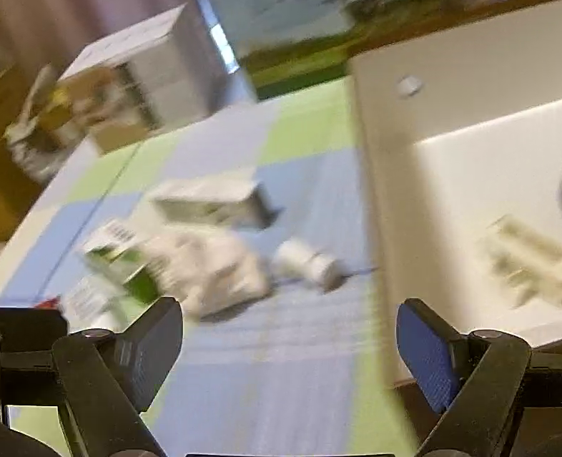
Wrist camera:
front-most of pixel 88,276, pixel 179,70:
pixel 88,276
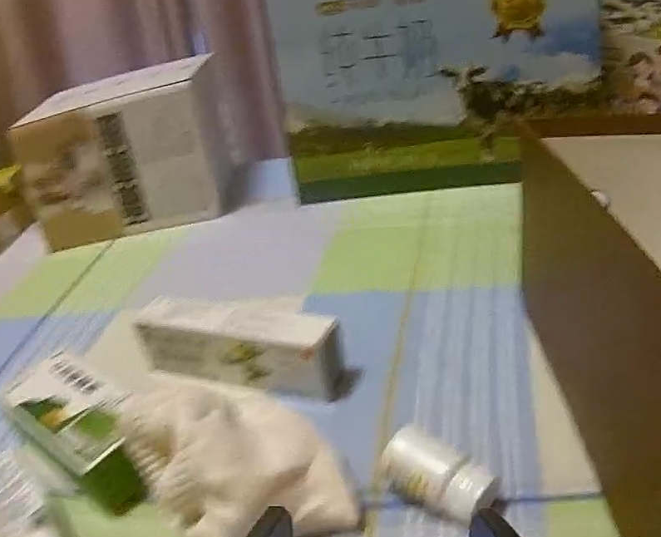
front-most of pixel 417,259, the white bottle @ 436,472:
white bottle @ 436,472
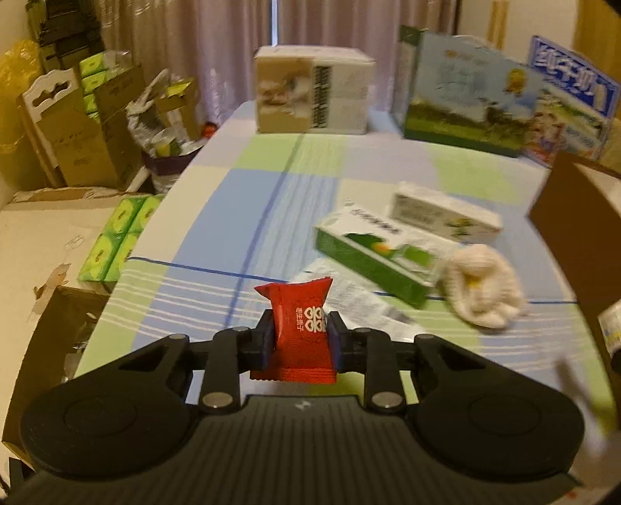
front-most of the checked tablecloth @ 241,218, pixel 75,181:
checked tablecloth @ 241,218
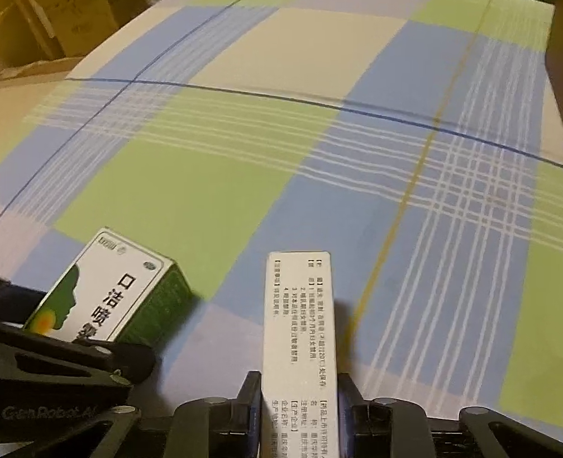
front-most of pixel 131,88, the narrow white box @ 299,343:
narrow white box @ 299,343
